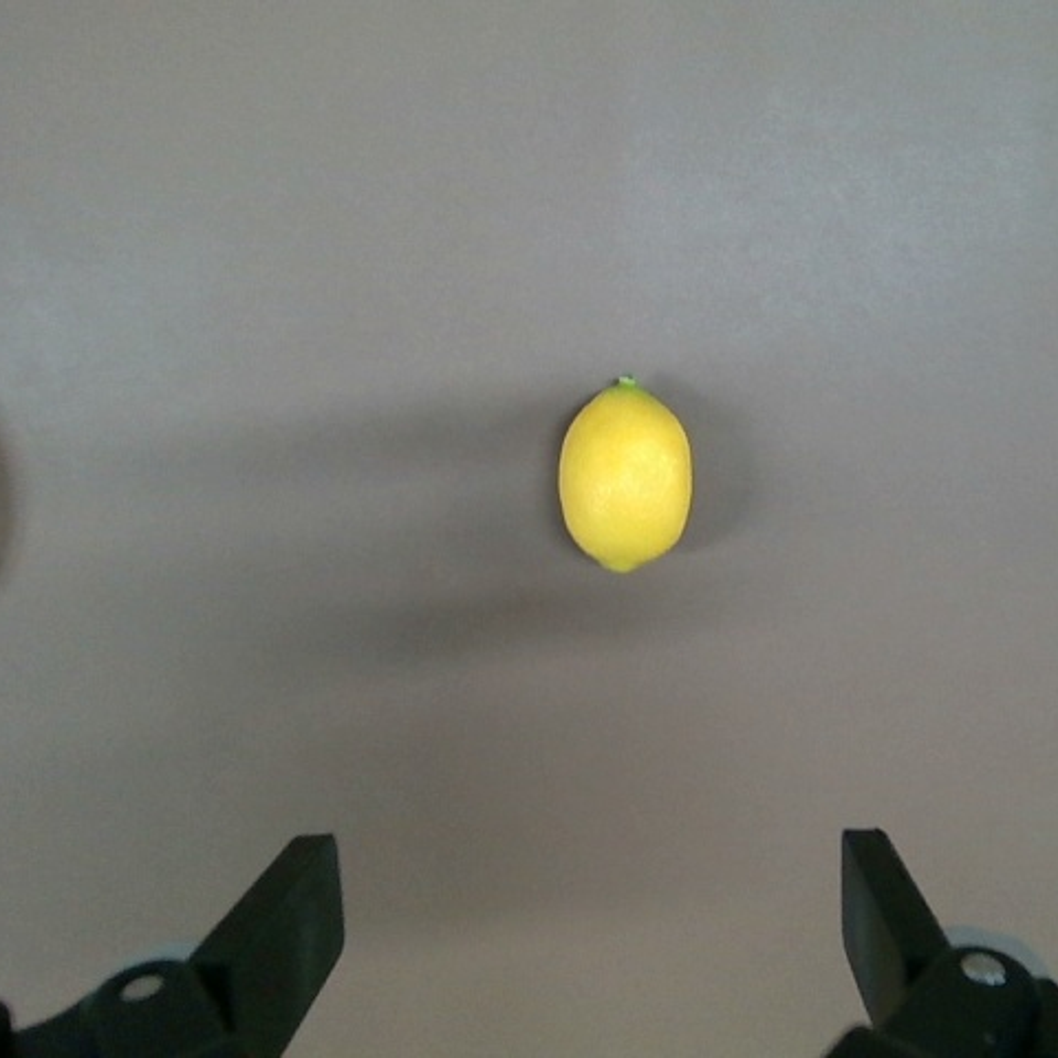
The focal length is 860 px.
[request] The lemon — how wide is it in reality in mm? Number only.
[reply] 72
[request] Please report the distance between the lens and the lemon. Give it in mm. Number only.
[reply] 391
